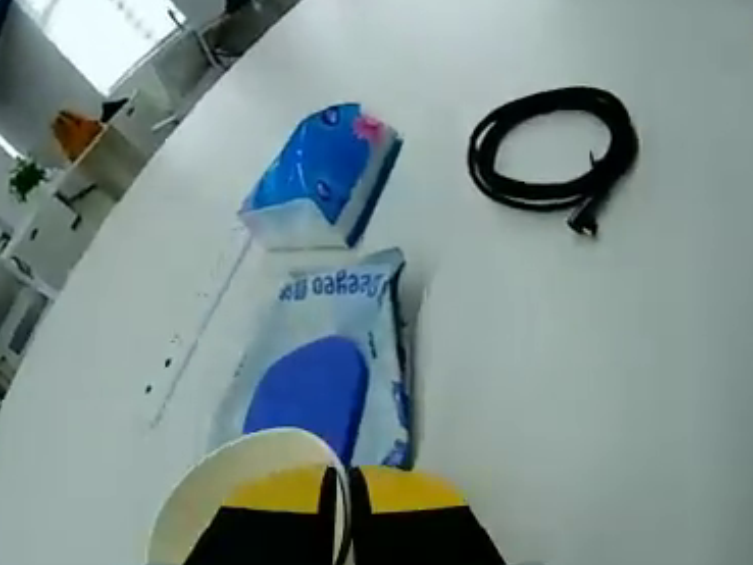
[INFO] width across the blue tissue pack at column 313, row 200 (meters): 0.091
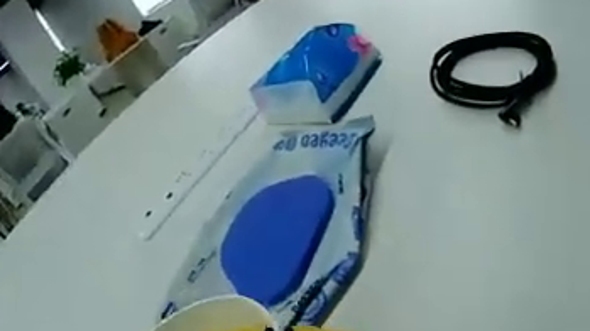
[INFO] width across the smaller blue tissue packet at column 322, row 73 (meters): 0.090
